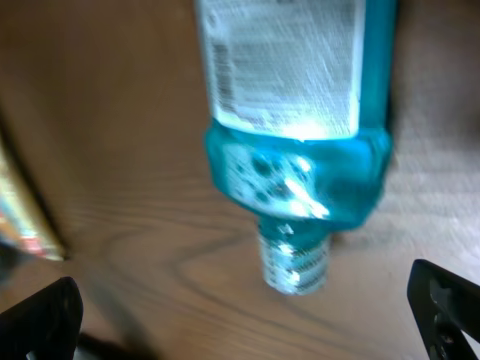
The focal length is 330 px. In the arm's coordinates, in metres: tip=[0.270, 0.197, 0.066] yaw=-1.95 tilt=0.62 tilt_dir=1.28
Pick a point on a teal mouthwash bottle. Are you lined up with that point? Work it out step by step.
Teal mouthwash bottle: at (296, 53)
Where the gripper would land if lowered straight down: (299, 227)
Gap right in the image ≈ -0.005 m
Gap up in the image ≈ 0.062 m
Image right, in the arm's axes = (cos(yaw), sin(yaw)) = (cos(-1.95), sin(-1.95)) = (-0.370, -0.929)
Image up, in the arm's axes = (-sin(yaw), cos(yaw)) = (0.929, -0.370)
Move = gap right * image right + gap up * image up = -0.005 * (-0.370, -0.929) + 0.062 * (0.929, -0.370) = (0.059, -0.018) m
Goal = tip + move = (0.270, 0.197) + (0.059, -0.018) = (0.329, 0.179) m
Distance to move = sqrt(0.059^2 + (-0.018)^2) = 0.062 m
Lined up (within 0.02 m)? 0.062 >= 0.02, so no
